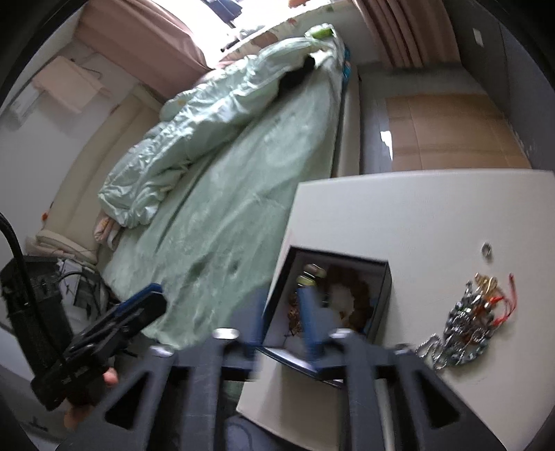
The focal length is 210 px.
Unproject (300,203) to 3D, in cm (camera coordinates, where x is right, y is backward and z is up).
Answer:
(3.1, -32.2, 5.5)

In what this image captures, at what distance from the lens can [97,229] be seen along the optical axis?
95.3 cm

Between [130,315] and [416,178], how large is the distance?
1.084ft

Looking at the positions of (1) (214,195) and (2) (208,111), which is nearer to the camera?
(1) (214,195)

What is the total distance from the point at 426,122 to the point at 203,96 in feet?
3.75

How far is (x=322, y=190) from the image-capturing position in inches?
12.09

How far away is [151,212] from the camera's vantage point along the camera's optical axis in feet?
2.34

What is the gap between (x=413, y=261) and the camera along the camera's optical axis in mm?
196

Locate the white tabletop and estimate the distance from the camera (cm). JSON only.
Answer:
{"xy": [433, 215], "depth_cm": 20.0}

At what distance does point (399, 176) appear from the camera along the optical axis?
0.803ft

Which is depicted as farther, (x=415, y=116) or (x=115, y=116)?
(x=115, y=116)

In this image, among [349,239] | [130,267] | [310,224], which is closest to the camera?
[349,239]

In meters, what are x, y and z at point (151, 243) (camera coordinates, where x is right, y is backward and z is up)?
(-0.421, -0.609, -0.013)

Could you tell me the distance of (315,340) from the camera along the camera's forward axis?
7.4 cm

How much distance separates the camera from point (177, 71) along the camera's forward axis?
4.318 ft

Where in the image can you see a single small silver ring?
(488, 248)

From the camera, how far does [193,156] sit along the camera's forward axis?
0.68m

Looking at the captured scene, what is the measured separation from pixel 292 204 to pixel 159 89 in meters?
2.26

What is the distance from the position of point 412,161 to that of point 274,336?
0.85 meters
